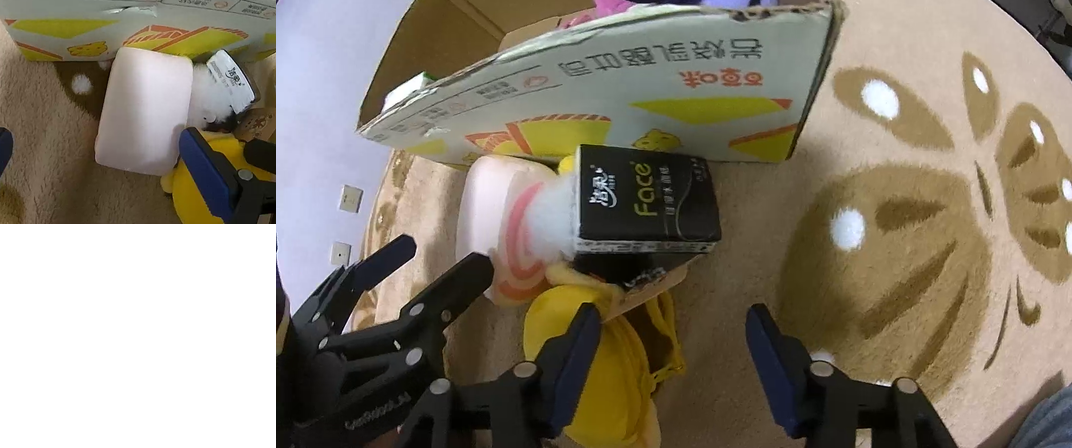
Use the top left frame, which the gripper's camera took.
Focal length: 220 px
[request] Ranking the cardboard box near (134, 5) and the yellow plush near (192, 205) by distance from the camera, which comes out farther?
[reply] The yellow plush.
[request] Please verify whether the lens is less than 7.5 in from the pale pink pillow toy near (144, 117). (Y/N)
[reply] Y
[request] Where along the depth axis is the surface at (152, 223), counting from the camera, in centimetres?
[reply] About 16.6 cm from the camera.
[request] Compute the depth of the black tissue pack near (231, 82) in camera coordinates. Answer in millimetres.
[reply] 148 mm from the camera.
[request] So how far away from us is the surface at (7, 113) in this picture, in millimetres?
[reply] 146 mm, roughly.
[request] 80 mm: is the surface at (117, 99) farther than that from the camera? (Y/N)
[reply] Y
